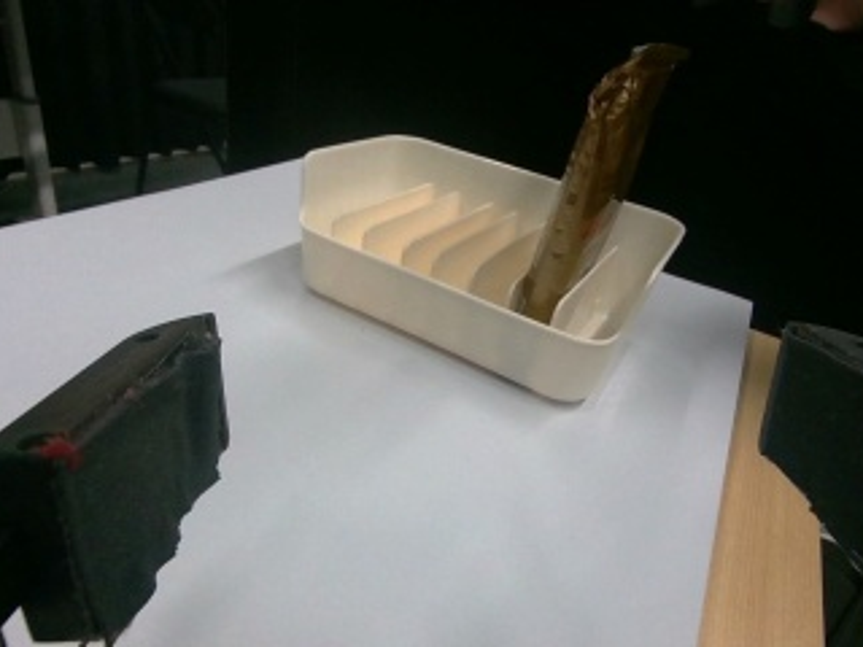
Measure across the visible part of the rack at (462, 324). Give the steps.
Real span ≈ 24.4 cm
Opposite edges: (303, 170), (632, 318)
Span in pixels = √((632 − 303)² + (318 − 170)²) = 361 px
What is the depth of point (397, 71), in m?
1.148
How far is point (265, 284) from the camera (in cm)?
41.0
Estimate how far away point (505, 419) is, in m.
0.326
